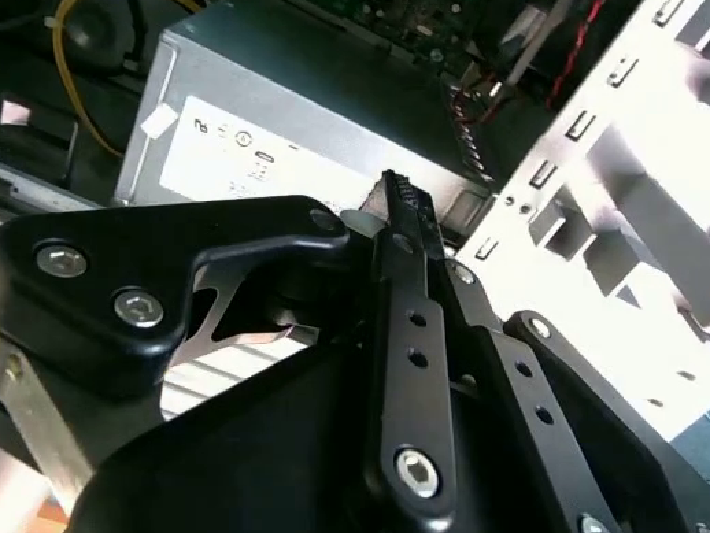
deeper object, pixel (686, 54) vs pixel (63, 277) ... Pixel (686, 54)
3D dist pixel (686, 54) to pixel (299, 463) ... 36.9 cm
pixel (703, 160) distance from viewpoint ... 36.5 cm
d(pixel (661, 70), pixel (703, 160)) ... 7.6 cm
